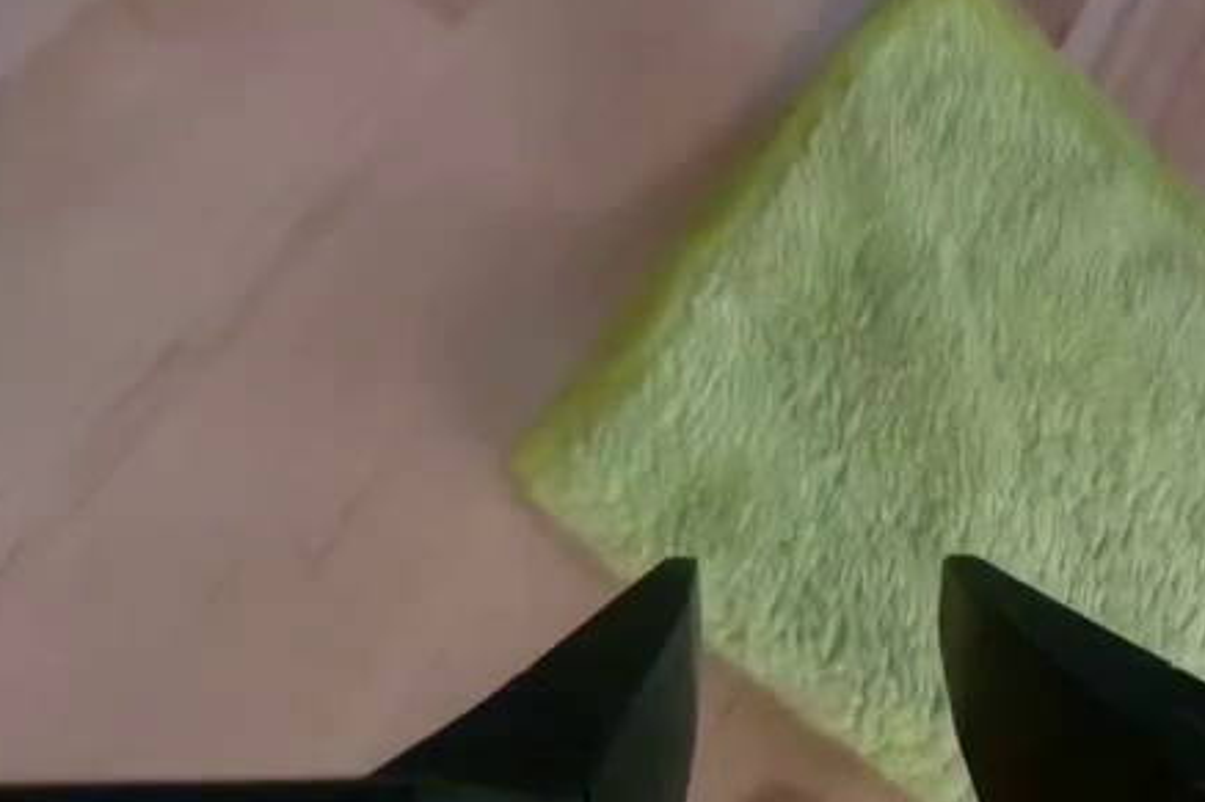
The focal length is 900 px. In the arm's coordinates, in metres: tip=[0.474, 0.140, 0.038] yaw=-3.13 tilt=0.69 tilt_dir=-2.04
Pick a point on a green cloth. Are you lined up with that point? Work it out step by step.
Green cloth: at (966, 351)
Where the gripper would land if lowered straight down: (692, 612)
Gap right in the image ≈ 0.059 m
Gap up in the image ≈ 0.054 m
Image right, in the arm's axes = (cos(yaw), sin(yaw)) = (cos(-3.13), sin(-3.13)) = (-1.000, -0.012)
Image up, in the arm's axes = (-sin(yaw), cos(yaw)) = (0.012, -1.000)
Move = gap right * image right + gap up * image up = 0.059 * (-1.000, -0.012) + 0.054 * (0.012, -1.000) = (-0.058, -0.055) m
New position = tip + move = (0.474, 0.140) + (-0.058, -0.055) = (0.416, 0.085) m
Distance to move = sqrt((-0.058)^2 + (-0.055)^2) = 0.080 m
Lined up (within 0.02 m)? 0.080 >= 0.02, so no
